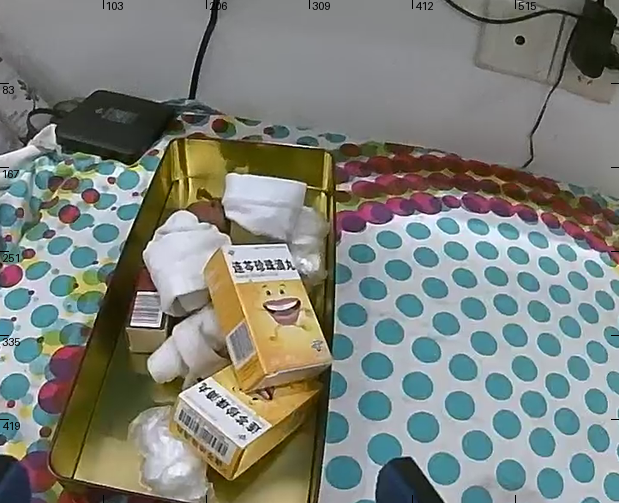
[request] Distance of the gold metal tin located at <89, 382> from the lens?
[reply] 31.5 cm
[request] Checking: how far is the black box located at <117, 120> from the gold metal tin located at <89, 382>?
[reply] 33.9 cm
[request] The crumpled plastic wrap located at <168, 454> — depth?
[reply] 28.0 cm
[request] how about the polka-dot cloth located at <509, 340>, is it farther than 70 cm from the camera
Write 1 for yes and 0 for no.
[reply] 0
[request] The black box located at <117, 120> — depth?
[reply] 54.9 cm
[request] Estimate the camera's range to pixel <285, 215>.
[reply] 39.8 cm
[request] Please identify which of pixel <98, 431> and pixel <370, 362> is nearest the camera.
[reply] Pixel <98, 431>
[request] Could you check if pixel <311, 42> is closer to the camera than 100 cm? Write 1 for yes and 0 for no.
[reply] 1
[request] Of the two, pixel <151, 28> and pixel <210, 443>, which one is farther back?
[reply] Pixel <151, 28>
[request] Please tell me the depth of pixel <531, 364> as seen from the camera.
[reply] 40.5 cm
